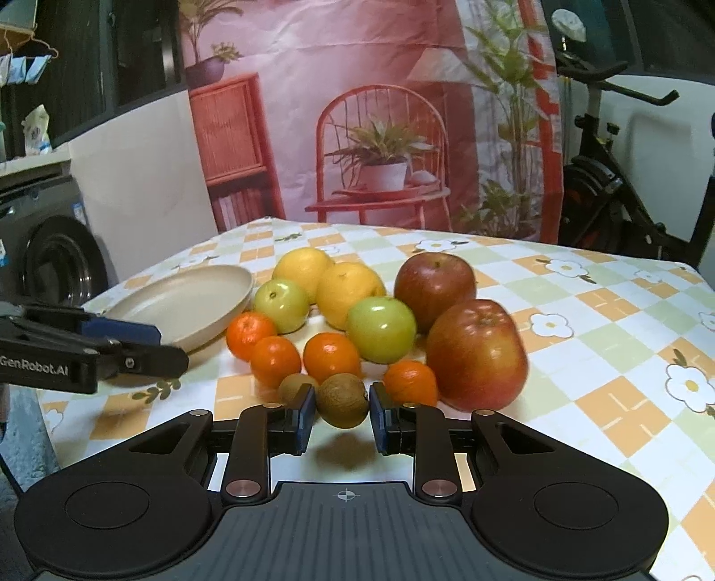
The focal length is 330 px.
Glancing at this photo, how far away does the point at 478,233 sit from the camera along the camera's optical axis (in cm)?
106.9

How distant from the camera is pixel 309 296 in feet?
1.000

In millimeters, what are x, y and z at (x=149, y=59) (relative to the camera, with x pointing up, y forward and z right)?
(1112, 956, -847)

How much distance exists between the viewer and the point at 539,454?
6.2cm

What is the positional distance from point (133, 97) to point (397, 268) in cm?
145.6

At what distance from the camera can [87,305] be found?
1.457ft

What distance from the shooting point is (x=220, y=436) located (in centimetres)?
8.7

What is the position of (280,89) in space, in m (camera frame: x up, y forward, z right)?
(0.623, 0.771, -0.173)

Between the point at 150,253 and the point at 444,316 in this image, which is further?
the point at 150,253

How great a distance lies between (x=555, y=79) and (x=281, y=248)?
1.182m

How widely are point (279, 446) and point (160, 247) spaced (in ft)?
4.482

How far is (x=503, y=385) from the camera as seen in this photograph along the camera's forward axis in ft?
0.499

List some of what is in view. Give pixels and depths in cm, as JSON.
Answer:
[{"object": "tangerines", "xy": [331, 351], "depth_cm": 20.8}, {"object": "small brown fruit", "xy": [342, 400], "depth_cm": 13.5}]

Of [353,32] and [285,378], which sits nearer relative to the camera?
[285,378]

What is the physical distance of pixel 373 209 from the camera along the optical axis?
986mm

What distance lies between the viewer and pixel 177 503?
0.159 feet

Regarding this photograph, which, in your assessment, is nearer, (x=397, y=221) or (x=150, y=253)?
(x=397, y=221)

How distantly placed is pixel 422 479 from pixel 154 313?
0.383m
